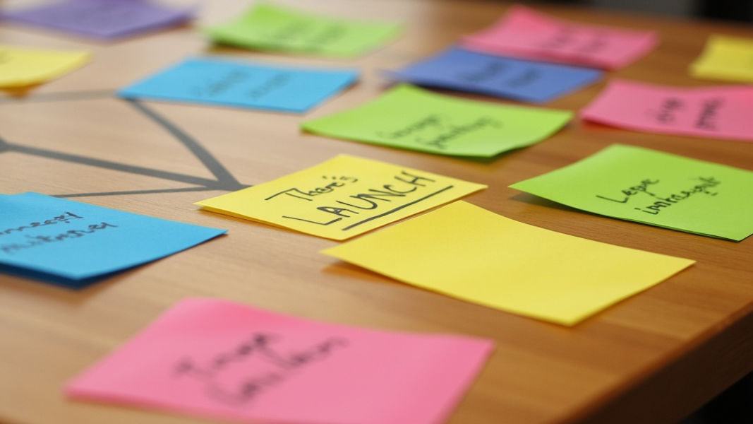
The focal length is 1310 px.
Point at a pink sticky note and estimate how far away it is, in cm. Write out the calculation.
Location: (562, 40)
Edges: (467, 35), (652, 47)
Apparent span = √((652 − 467)² + (47 − 35)²) = 185 px
True span ≈ 8.6 cm
Depth = focal length × true span ÷ apparent span = 1310 × 8.6 ÷ 185 = 60.9 cm
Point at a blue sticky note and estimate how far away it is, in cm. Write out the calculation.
Location: (243, 85)
Edges: (123, 89), (356, 80)
Apparent span = √((356 − 123)² + (89 − 80)²) = 233 px
True span ≈ 9.6 cm
Depth = focal length × true span ÷ apparent span = 1310 × 9.6 ÷ 233 = 54.0 cm
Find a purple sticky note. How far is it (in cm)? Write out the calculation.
Location: (497, 76)
Edges: (389, 71), (598, 79)
Apparent span = √((598 − 389)² + (79 − 71)²) = 209 px
True span ≈ 8.8 cm
Depth = focal length × true span ÷ apparent span = 1310 × 8.8 ÷ 209 = 55.2 cm
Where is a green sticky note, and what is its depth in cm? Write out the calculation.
Location: (442, 123)
Edges: (304, 123), (566, 123)
Apparent span = 566 − 304 = 262 px
True span ≈ 9.9 cm
Depth = focal length × true span ÷ apparent span = 1310 × 9.9 ÷ 262 = 49.5 cm
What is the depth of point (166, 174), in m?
0.447
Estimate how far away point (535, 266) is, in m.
0.387
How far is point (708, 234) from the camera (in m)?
0.408
